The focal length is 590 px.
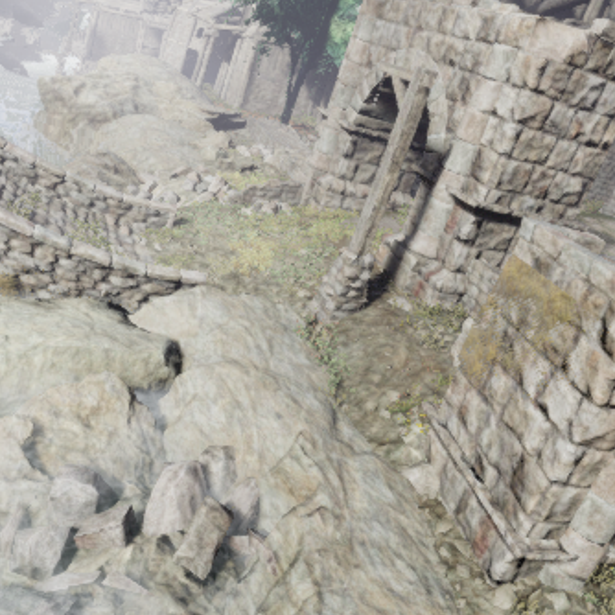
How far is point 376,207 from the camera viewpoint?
35.4ft

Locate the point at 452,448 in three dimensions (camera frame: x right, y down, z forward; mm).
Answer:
(1828, 1732, 8004)

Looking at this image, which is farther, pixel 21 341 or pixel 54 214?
pixel 54 214

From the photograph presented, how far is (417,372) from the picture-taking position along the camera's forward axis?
1008 centimetres

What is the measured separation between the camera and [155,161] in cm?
1907

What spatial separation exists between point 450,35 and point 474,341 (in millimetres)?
7761

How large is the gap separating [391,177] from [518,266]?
379 cm

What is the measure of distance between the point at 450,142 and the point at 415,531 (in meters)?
7.71

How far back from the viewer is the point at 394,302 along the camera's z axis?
11886 millimetres

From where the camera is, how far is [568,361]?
657cm

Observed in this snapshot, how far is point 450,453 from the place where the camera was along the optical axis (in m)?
8.26

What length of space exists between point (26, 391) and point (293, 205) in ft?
33.1

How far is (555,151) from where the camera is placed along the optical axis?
11.3m

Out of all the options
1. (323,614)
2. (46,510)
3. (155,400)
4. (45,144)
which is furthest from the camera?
(45,144)

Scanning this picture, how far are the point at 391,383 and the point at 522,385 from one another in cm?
309

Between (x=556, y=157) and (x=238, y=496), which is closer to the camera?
(x=238, y=496)

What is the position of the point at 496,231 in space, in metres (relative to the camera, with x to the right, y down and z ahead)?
(3.73, -1.58, 11.81)

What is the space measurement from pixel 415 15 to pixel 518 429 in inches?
416

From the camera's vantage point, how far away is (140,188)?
17860 mm

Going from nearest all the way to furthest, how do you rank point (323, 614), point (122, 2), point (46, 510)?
point (323, 614)
point (46, 510)
point (122, 2)

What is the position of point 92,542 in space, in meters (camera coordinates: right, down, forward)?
(-2.39, 2.53, 6.86)

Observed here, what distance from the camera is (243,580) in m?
6.83

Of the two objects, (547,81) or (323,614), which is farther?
(547,81)
